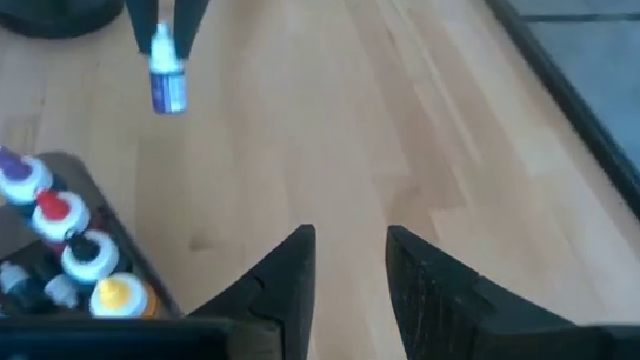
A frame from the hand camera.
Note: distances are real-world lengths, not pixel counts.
**Between the point at [305, 92] and the point at [195, 221], how far is it? No need to be exact.**
They're about 207 millimetres apart.

**distance camera the point at [615, 88]
No need to be exact.**
Somewhere near 2097 millimetres.

**Which is nearer in depth, the point at [94, 235] or the point at [234, 42]?**
The point at [94, 235] is closer.

**Work out how far the point at [342, 237] is from the camera's viewpoint. No need to be exact.**
Estimated at 362 millimetres.

**From the viewpoint of this shot, is the point at [305, 92] under 300 millimetres away? True or false?**
false

